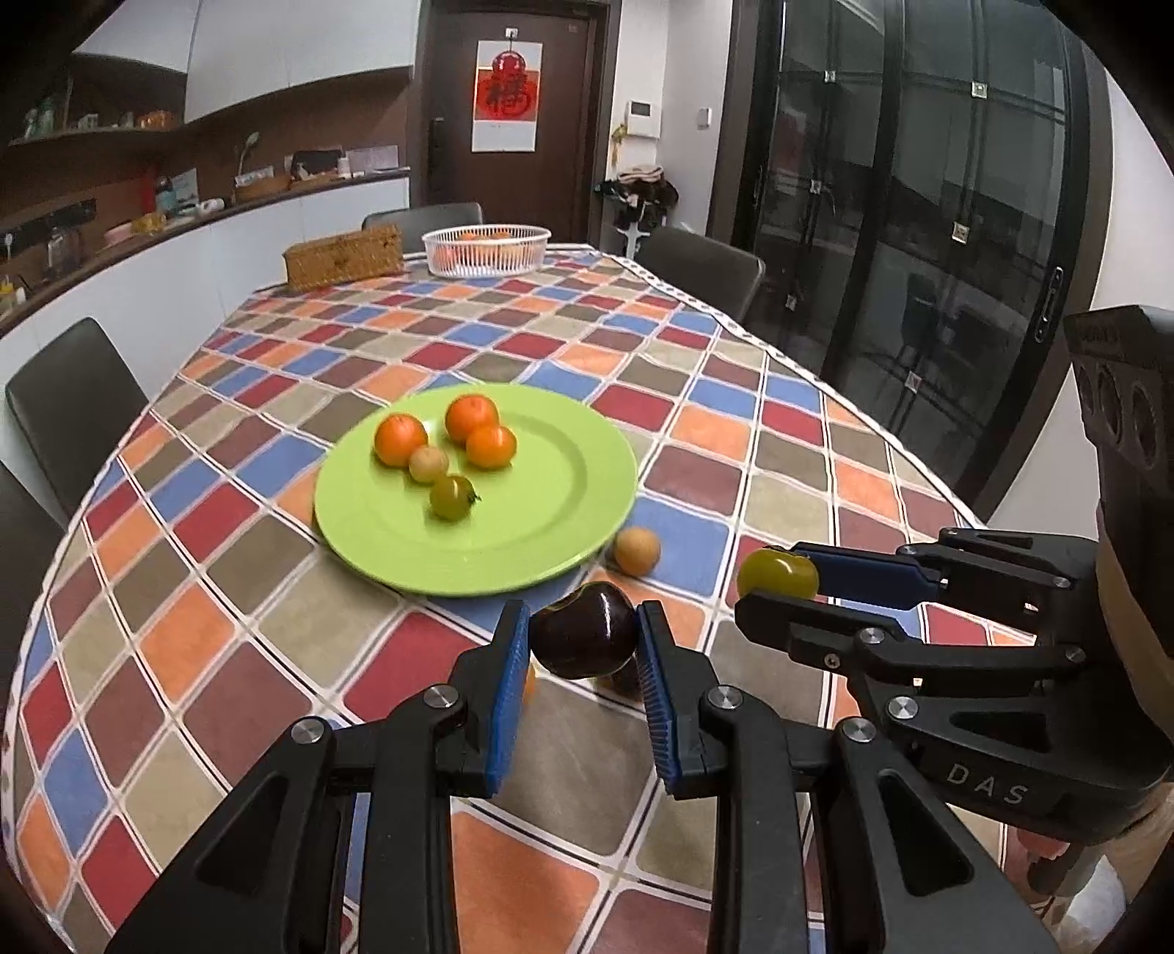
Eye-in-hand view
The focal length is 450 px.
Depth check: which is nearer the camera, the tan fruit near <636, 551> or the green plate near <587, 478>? The tan fruit sits closer.
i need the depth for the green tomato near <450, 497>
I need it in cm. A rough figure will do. Roughly 25 cm.
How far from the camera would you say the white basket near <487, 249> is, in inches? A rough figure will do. About 28 in.
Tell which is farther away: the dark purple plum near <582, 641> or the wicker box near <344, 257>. The farther one is the wicker box.
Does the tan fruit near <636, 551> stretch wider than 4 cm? No.
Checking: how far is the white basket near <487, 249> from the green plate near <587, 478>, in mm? About 639 mm, straight-line.
